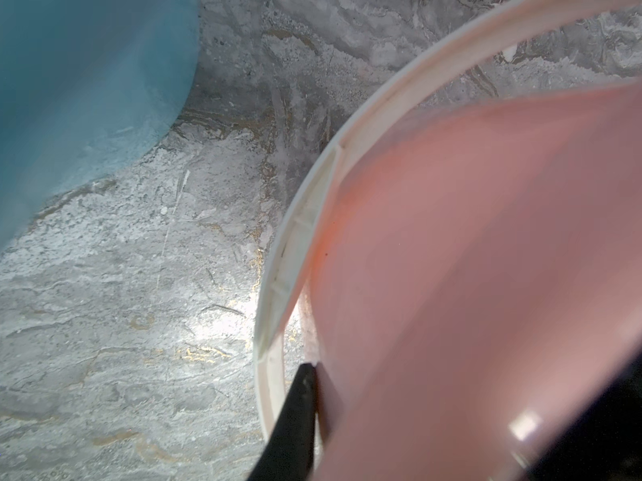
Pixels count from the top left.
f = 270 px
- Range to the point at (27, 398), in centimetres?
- 18.9 cm.
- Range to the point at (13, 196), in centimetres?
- 16.2 cm.
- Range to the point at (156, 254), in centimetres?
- 18.9 cm.
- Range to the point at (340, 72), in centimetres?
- 19.2 cm.
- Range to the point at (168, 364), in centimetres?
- 21.0 cm.
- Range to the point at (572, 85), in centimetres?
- 25.3 cm.
